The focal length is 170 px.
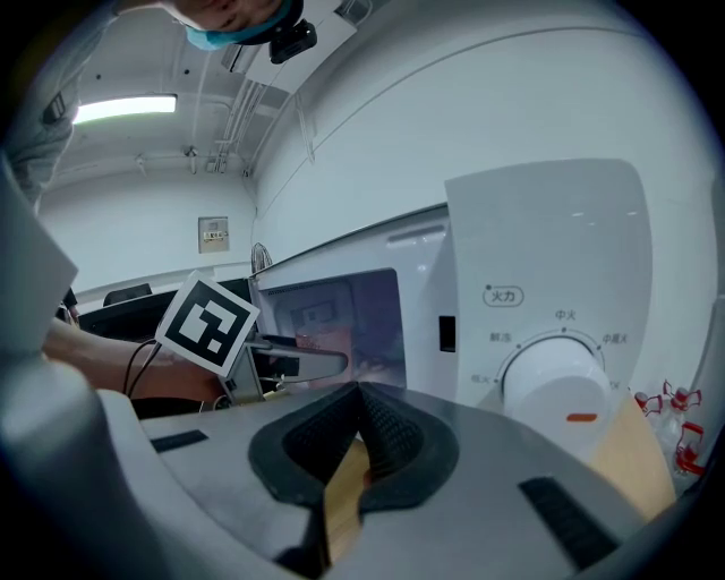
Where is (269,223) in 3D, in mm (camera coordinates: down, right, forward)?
(-940, -1239, 1998)

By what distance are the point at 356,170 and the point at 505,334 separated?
4.058ft

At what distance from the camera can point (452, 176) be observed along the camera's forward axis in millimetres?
628

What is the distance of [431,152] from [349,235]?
2.973 feet

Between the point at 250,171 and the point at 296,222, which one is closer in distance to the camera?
the point at 296,222

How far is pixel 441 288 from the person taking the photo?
0.095 metres

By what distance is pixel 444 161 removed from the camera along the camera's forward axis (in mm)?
631

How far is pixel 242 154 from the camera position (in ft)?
5.894

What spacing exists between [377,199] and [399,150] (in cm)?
30.6

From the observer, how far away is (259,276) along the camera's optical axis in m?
0.269

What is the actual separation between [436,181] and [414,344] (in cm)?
86.2

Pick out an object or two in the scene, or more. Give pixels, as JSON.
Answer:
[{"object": "round dial", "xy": [554, 381]}]

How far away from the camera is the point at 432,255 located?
0.311ft

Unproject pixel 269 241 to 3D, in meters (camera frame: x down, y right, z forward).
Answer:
(-0.709, -1.254, 2.065)

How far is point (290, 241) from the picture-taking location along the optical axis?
1670mm

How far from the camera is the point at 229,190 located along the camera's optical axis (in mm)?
1982

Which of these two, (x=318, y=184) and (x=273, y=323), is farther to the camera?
(x=318, y=184)

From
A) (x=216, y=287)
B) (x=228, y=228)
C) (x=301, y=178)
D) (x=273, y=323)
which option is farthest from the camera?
(x=228, y=228)
